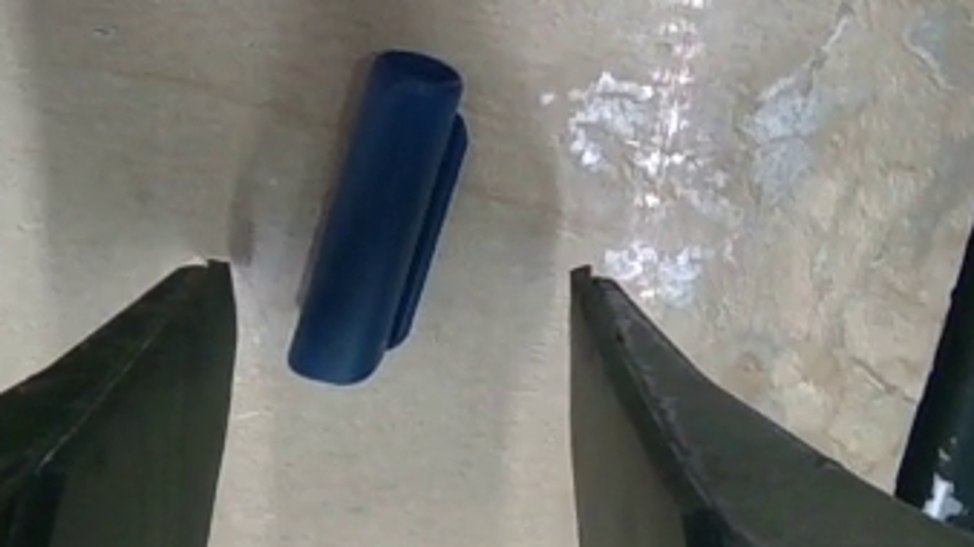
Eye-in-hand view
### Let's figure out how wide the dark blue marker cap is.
1.4 cm

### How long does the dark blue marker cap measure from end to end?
4.2 cm

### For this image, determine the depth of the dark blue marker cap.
14.6 cm

